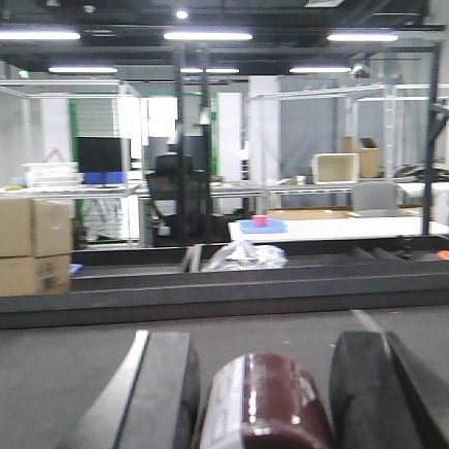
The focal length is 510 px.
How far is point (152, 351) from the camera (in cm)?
10.1
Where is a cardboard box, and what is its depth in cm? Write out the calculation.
Position in the image: (13, 227)
Edges: (2, 199), (3, 257)
Size in pixels = sqrt((3 - 2)^2 + (257 - 199)^2) = 58 px
True size ≈ 12.5 cm
Distance = focal length * true size / size in pixels = 510 * 12.5 / 58 = 109.9 cm
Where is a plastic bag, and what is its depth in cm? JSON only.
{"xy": [238, 256], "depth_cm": 175.0}
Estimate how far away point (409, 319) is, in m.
1.087
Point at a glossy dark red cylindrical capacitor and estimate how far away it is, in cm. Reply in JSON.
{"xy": [266, 433], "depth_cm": 8.3}
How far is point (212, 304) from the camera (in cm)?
111.6
